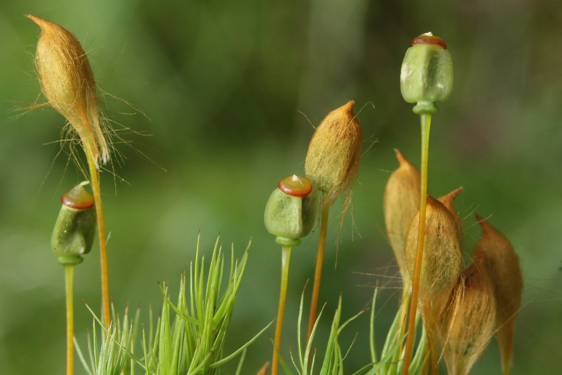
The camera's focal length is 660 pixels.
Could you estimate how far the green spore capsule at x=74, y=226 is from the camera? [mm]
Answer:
42
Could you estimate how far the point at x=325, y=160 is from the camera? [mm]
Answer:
41
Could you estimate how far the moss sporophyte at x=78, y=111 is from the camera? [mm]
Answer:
42
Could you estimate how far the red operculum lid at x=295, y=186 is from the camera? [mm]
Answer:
39
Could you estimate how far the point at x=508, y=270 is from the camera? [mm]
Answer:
44
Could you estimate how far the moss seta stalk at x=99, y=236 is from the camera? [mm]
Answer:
42
